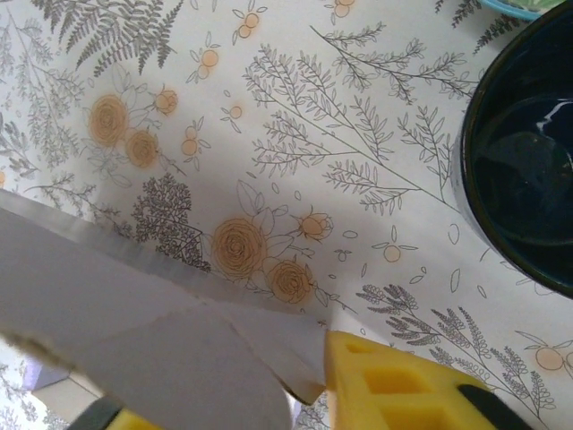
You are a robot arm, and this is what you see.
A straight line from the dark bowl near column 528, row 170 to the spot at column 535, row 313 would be 7.1 centimetres long.
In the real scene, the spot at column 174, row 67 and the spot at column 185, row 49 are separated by 1.5 centimetres, point to point.
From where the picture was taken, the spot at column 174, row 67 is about 24.5 centimetres away.
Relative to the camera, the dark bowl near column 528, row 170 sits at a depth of 16.9 centimetres.
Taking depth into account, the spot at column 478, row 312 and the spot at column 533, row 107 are 10.4 centimetres apart.
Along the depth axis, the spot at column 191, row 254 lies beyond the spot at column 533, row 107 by 8.2 centimetres.
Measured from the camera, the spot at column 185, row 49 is 24.2 centimetres away.
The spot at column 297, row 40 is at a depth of 21.2 centimetres.
